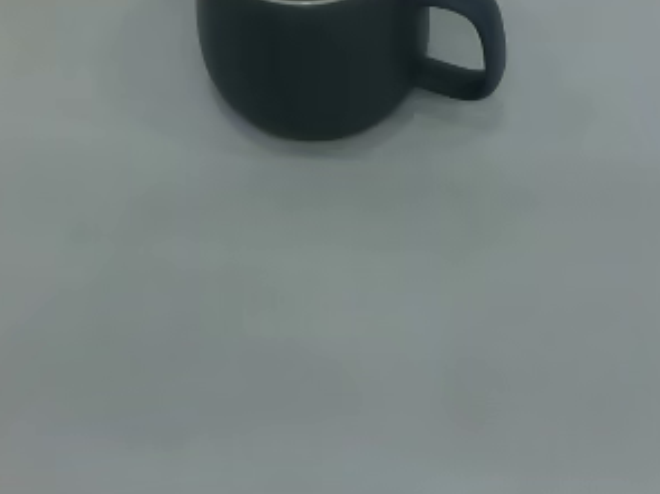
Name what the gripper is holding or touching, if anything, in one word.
Nothing

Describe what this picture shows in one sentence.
A dark mug with a handle on its right side sits on a plain pale grey surface, with its top cut off by the edge of the picture.

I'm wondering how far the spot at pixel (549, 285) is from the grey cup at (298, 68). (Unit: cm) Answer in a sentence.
The distance is about 13.1 cm.

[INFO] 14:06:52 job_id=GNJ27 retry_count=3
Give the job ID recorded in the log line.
GNJ27

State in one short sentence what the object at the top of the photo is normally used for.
It is normally used for drinking hot drinks such as coffee or tea.

